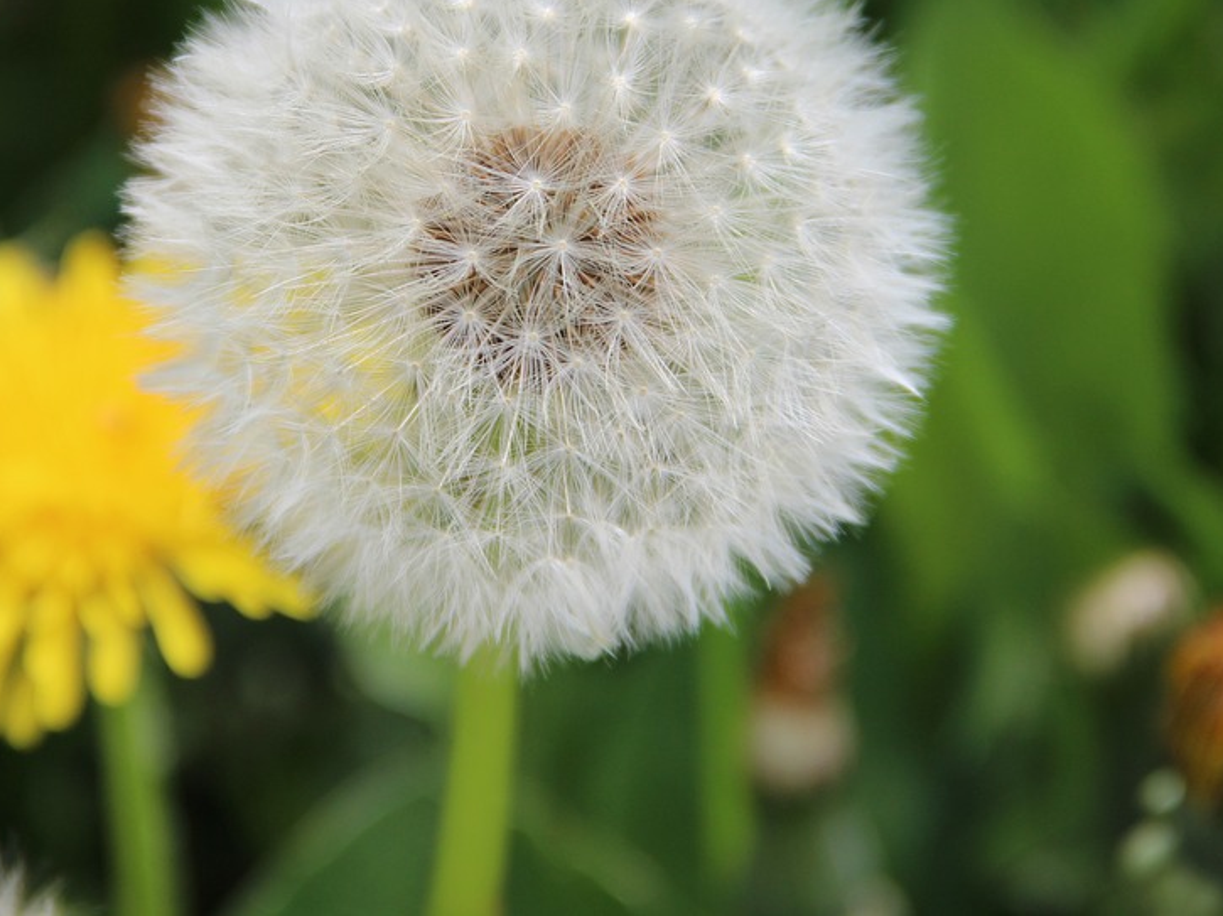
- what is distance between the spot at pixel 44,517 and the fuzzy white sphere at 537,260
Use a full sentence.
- The distance separating the spot at pixel 44,517 and the fuzzy white sphere at 537,260 is roughly 3.9 centimetres.
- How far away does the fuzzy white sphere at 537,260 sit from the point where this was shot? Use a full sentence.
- The z-distance from the camera to the fuzzy white sphere at 537,260 is 17.4 centimetres.
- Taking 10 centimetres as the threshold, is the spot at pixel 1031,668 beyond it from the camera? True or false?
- true
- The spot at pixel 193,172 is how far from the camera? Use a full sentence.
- The image puts the spot at pixel 193,172 at a depth of 17.6 centimetres.
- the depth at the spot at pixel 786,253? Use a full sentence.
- Relative to the camera, the spot at pixel 786,253 sits at a depth of 17.6 centimetres.
